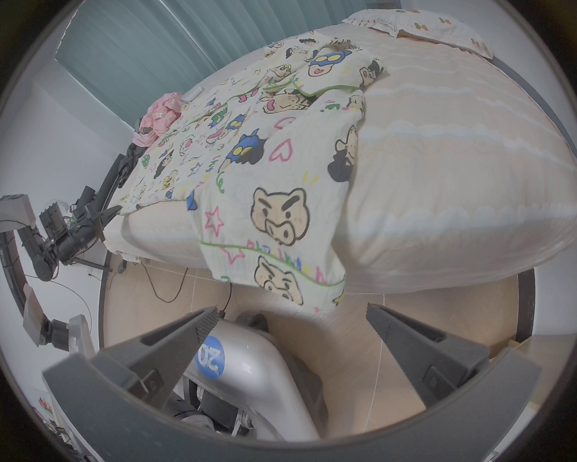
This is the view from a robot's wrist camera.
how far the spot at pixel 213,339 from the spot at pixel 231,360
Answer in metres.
0.065 m

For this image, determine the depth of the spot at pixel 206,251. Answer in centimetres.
14.2 cm

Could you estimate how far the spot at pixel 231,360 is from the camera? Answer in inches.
9.7 in

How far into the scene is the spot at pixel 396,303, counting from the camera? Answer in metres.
0.377 m

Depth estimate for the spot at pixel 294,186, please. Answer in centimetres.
10.6 cm

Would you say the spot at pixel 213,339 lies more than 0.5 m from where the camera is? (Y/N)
N

